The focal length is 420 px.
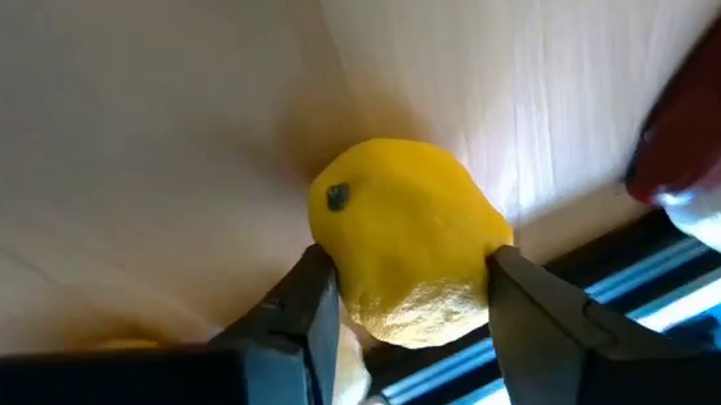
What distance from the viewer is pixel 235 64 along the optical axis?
0.303 ft

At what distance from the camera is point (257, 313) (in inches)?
2.80

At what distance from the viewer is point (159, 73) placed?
0.088 m

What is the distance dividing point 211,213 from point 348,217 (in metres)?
0.042

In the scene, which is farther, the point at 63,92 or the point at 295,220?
the point at 295,220

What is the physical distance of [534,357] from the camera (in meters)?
0.078

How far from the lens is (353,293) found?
98 mm

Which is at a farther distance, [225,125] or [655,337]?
[225,125]

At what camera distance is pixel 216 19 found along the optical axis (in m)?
0.085

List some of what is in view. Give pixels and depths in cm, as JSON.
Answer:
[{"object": "yellow lemon", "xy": [407, 240], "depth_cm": 9.6}, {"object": "table", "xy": [154, 122], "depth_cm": 9.5}]

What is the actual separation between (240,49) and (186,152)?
0.029 meters

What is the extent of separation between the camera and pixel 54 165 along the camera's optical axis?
0.308ft

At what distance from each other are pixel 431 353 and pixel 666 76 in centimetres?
13.8

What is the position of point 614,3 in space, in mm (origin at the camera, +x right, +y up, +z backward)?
(71, 56, -113)

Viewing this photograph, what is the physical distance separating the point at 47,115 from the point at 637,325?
4.63 inches

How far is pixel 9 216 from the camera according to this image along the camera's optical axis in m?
0.098

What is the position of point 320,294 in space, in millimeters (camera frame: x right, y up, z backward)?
(-8, -17, -79)

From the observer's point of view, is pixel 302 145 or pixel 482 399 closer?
pixel 302 145
